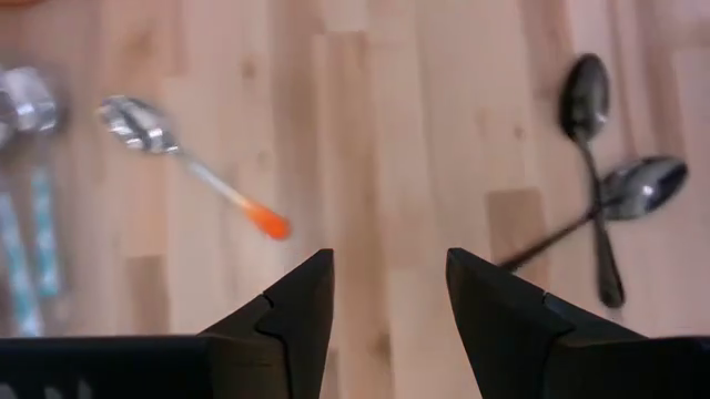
Question: If this image were split down the middle into two tiles, which tile would lack the handle seen at (26, 305), left or right?
Answer: Right.

Question: If the image were spun a whole turn in its own plane, would the handle seen at (26, 305) lie to the left or right of the dark spoon seen at (645, 183)?
Answer: Left.

